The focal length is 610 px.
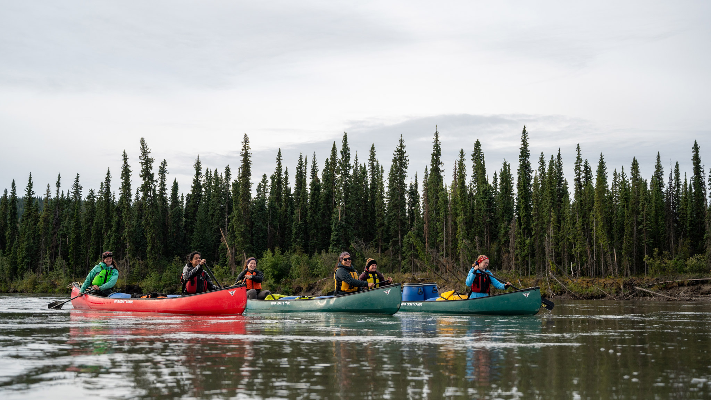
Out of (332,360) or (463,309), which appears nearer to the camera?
(332,360)

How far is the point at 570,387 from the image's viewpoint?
19.8ft

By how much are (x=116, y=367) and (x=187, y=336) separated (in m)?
3.84

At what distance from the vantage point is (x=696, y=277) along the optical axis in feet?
141

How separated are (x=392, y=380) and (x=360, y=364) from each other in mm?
1153

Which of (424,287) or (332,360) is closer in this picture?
(332,360)

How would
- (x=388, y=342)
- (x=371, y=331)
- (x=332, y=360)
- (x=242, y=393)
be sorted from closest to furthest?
(x=242, y=393) → (x=332, y=360) → (x=388, y=342) → (x=371, y=331)

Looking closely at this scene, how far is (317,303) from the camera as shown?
63.1 ft

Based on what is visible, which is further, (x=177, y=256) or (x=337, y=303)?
(x=177, y=256)

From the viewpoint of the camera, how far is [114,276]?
2109cm

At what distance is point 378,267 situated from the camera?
73875 millimetres

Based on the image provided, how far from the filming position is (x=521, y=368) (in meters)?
7.26

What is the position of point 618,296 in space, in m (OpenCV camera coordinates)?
(17.43, 6.40, 40.34)

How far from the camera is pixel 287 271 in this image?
6278 centimetres

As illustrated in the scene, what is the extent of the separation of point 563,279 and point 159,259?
46.5 metres

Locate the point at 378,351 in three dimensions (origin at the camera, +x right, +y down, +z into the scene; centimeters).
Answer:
(33, 219, 881)

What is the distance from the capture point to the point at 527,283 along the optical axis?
42844 mm

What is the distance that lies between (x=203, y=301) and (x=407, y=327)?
6.60 meters

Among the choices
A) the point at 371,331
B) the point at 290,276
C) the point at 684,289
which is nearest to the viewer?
the point at 371,331

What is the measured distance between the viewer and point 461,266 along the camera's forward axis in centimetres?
6756

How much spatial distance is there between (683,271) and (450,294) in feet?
182

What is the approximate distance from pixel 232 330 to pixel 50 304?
1361 centimetres

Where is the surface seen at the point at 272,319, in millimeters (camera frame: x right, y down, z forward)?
(-2252, 3243, 16578)
